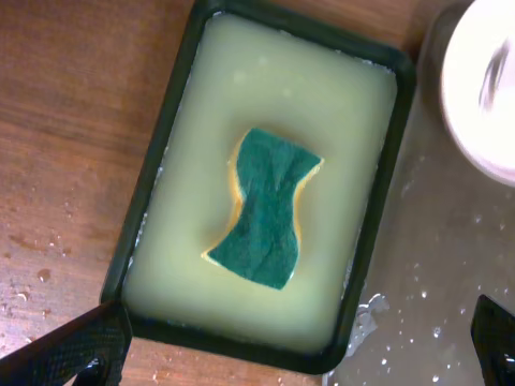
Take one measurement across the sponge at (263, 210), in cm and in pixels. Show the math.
Actual size ≈ 12.1 cm
Edge pixels: (244, 277), (285, 139)
Apparent size = √((285 − 244)² + (277 − 139)²) = 144 px
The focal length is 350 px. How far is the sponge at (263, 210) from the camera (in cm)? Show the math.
Depth = focal length × actual size / apparent size = 350 × 12.1 / 144 = 29.4 cm
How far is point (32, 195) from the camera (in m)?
0.278
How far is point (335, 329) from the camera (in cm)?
31.3
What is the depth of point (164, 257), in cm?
29.2
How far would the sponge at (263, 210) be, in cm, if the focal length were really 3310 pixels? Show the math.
Depth = focal length × actual size / apparent size = 3310 × 12.1 / 144 = 278.1 cm
